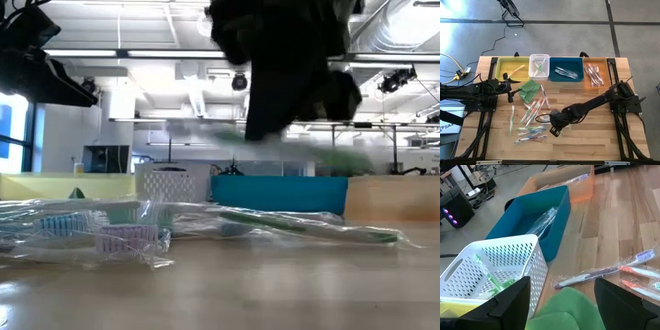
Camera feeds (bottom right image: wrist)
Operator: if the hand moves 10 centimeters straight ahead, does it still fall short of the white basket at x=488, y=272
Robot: Yep.
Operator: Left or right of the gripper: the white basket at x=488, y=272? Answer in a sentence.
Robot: The side of the gripper that the white basket at x=488, y=272 is on is the left.
